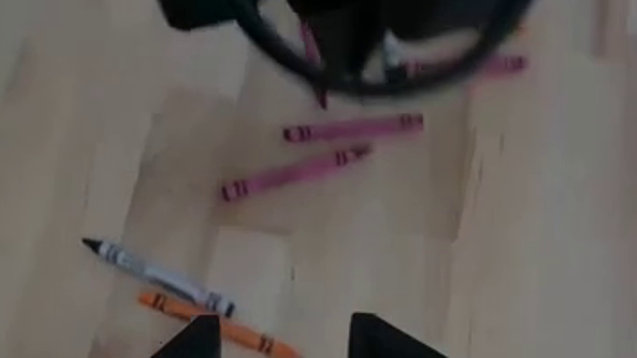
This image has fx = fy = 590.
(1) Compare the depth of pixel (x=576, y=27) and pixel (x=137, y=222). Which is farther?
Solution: Pixel (x=576, y=27).
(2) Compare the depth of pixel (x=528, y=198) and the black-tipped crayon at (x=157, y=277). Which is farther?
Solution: Pixel (x=528, y=198).
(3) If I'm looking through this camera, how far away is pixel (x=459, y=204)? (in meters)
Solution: 0.355 metres.
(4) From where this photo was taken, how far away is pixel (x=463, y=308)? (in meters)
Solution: 0.333 metres.
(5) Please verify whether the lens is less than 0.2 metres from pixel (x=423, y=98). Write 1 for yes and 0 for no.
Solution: 0
